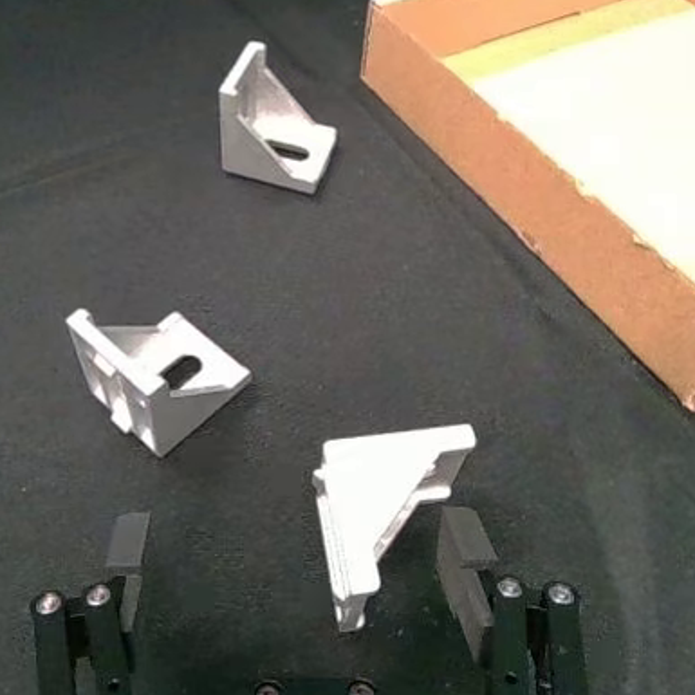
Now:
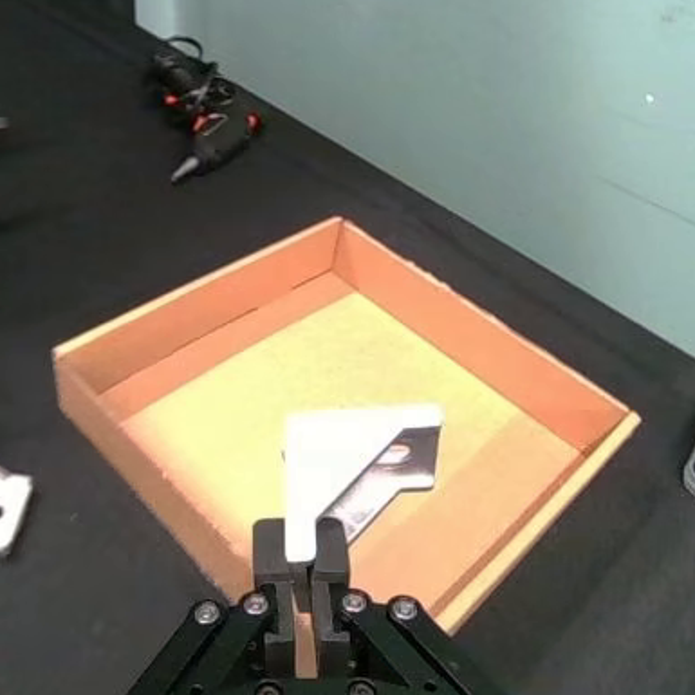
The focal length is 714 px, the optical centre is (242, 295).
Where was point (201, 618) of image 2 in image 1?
on the gripper
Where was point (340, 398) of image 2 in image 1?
[678, 107]
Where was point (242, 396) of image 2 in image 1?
[561, 91]
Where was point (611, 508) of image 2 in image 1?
out of view
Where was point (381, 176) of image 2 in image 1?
out of view
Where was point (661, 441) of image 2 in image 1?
out of view
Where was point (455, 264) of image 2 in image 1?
out of view
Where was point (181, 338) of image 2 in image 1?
[494, 27]
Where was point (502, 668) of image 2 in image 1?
out of view
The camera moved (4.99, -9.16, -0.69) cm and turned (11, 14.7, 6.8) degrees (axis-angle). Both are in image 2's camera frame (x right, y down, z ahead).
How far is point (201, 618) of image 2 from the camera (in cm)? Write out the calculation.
In image 1: it moves with the camera, so can't triangulate
Estimated depth: about 13.0 cm
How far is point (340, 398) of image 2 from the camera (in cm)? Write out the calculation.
In image 1: (678, 107)
Lens distortion: small
Without the rotation = (678, 107) rotated by (-11, -14.7, -6.8) degrees = (433, 227)
Disparity in y = 227 - 398 = -171 px
Pixels from centre = 227 - 295 = -68 px
Depth = (focal length * move down - pixels from centre * move ahead) / disparity = (714 * (-9.16) - (-68) * (-0.69)) / (-171) = (-6540.24 - 46.92) / (-171) = -6587.16 / (-171) = 38.5 cm
